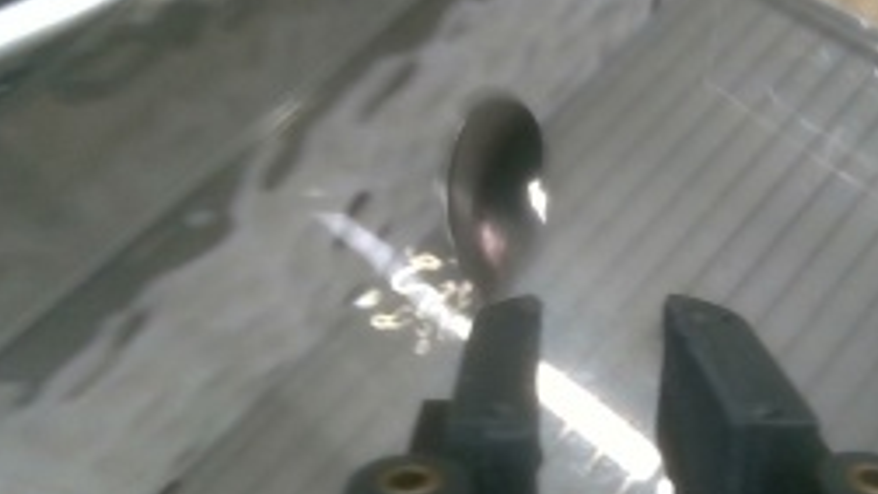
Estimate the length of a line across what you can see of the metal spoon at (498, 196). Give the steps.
True size ≈ 3.0 cm
Endpoints: (450, 200), (548, 193)
Size in the image = sqrt((548 - 450)^2 + (200 - 193)^2) = 98 px
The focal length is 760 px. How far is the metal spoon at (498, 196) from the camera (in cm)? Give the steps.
Depth = focal length * true size / size in the image = 760 * 3.0 / 98 = 23.3 cm
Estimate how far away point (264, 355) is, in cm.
19.4
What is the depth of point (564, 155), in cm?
23.0
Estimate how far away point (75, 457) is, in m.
0.161
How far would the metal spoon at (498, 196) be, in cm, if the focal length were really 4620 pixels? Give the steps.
Depth = focal length * true size / size in the image = 4620 * 3.0 / 98 = 141.4 cm
